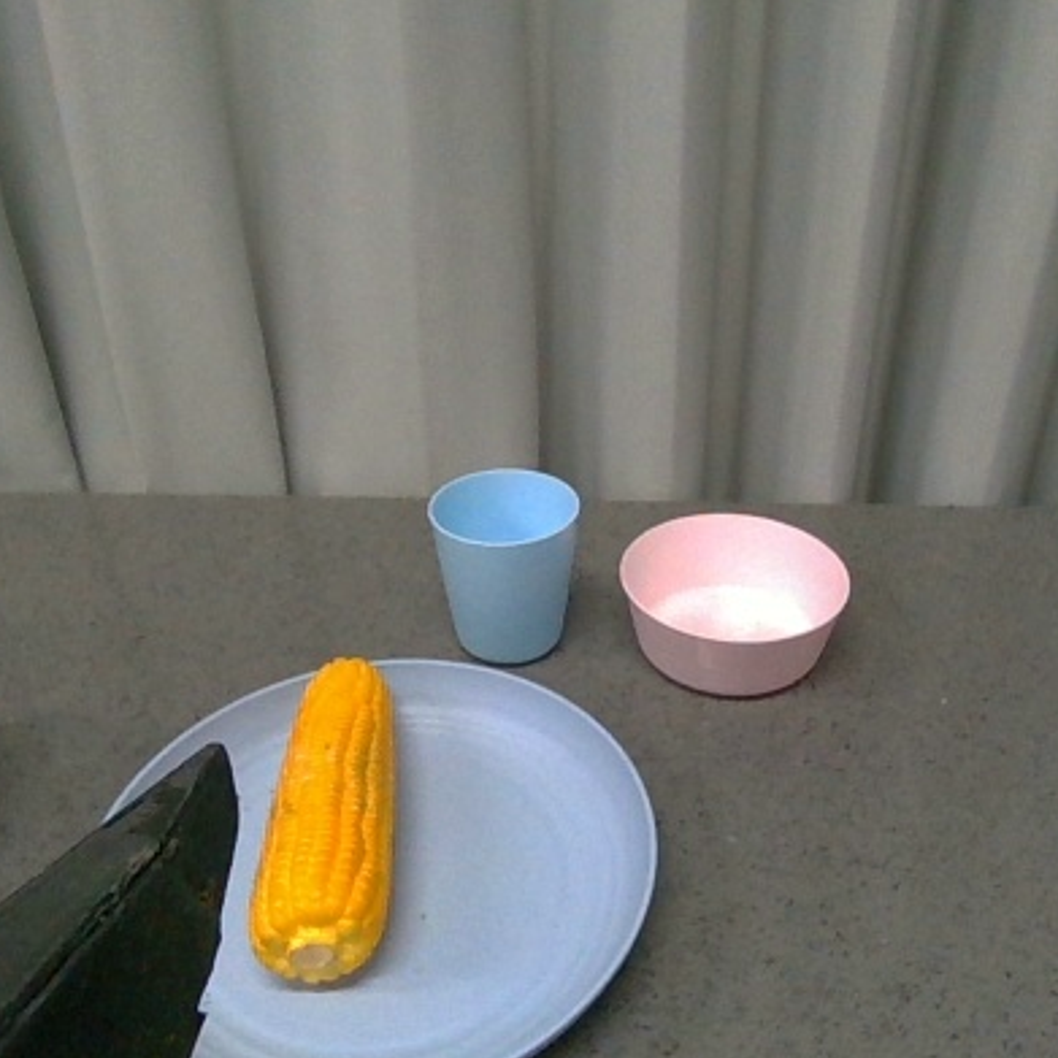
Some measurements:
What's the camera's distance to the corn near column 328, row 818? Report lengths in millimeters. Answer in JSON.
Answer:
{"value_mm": 405}
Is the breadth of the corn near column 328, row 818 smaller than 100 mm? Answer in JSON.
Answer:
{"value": true}
